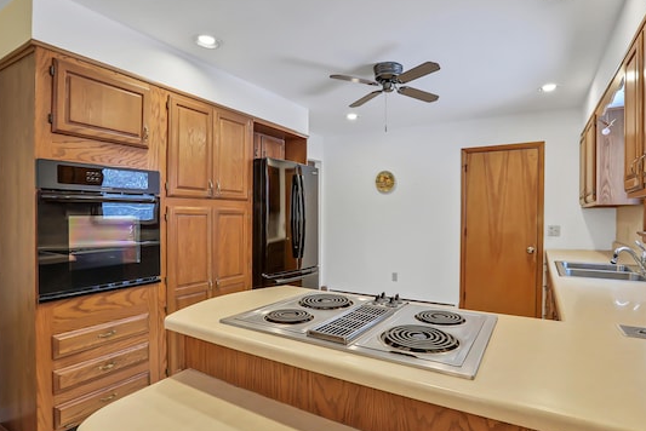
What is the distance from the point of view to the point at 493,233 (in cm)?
420

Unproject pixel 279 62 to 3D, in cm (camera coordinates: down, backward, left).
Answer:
(-120, -275, 34)

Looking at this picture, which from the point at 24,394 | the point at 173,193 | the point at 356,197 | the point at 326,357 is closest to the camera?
the point at 326,357

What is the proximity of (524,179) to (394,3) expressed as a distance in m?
2.97

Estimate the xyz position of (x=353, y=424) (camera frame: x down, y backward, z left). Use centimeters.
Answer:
(63, -104, -9)

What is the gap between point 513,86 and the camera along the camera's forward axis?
317cm

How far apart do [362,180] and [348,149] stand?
0.55 m

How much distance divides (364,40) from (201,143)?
4.64 ft

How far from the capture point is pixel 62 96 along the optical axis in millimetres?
1946

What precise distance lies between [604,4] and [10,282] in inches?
146

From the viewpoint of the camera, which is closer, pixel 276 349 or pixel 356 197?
pixel 276 349

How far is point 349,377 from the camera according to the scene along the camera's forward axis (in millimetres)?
935

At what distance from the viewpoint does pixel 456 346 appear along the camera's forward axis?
1012 mm

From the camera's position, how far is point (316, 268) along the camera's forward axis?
3.80 metres

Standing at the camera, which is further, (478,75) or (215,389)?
(478,75)

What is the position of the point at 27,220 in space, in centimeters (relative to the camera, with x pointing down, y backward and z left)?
(3, -191, 158)

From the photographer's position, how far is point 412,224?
4.74 metres

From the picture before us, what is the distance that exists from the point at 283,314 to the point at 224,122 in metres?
2.05

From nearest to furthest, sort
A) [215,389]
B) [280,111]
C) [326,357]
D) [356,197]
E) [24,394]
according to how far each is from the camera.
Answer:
[326,357] < [215,389] < [24,394] < [280,111] < [356,197]

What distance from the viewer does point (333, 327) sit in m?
1.19

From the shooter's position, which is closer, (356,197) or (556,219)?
(556,219)

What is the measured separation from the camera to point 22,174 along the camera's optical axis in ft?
6.37

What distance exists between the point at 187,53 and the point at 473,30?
2021mm
